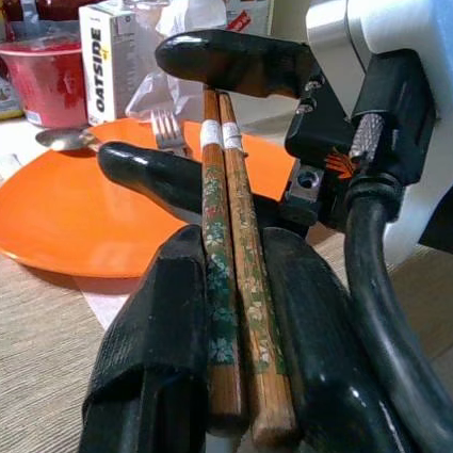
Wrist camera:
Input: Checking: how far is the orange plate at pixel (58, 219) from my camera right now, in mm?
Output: approx. 295mm
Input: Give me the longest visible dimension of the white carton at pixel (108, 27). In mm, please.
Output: approx. 110mm
